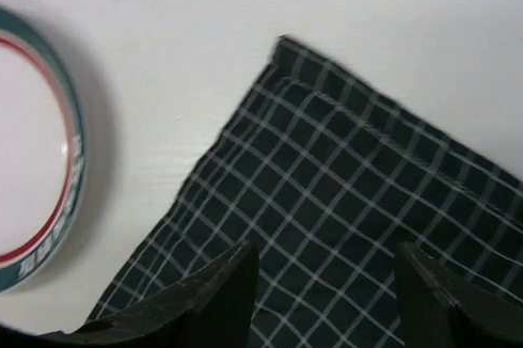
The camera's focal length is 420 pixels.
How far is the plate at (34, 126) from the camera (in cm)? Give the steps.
Actual size ~ 15.2 cm
Edges: (36, 32), (36, 272)
Size in the image = 272 - 32 = 240 px
Distance from the camera = focal length * actual size / size in the image = 420 * 15.2 / 240 = 26.6 cm
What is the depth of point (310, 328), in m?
0.246
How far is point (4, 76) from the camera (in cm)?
28.9
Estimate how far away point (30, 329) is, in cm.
29.0
